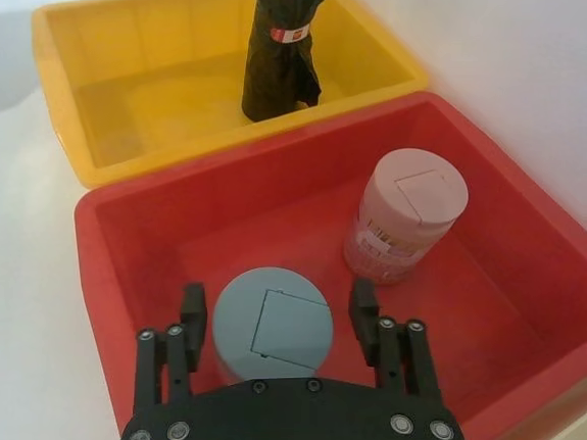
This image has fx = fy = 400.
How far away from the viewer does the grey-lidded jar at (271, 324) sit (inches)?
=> Roughly 6.2 in.
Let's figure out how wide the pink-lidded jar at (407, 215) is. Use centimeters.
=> Roughly 4.8 cm.
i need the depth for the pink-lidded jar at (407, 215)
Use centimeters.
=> Roughly 19.4 cm.
